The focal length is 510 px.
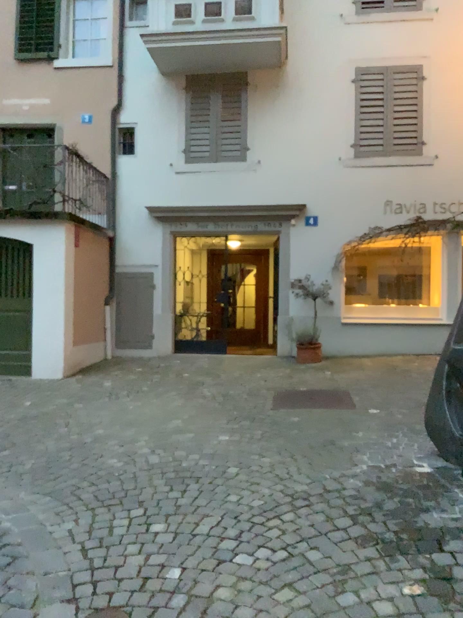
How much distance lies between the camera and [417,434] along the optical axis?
13.3 ft

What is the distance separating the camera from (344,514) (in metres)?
2.82

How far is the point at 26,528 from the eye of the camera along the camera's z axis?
9.58 feet

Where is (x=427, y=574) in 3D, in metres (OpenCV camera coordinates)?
(0.85, 1.18, 2.23)

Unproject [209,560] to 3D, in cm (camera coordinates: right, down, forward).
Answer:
(-10, 125, 249)

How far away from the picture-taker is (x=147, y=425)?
4.81 meters

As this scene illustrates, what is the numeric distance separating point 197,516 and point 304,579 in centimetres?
84

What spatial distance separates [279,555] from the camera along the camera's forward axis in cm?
247

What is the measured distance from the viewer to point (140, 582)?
93.3 inches

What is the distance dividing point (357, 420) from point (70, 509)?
2.56m

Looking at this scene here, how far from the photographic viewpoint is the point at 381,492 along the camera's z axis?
9.98ft

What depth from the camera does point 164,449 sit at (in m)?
4.14

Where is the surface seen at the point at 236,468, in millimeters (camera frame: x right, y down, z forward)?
(41, 1169, 3629)

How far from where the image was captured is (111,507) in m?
3.15
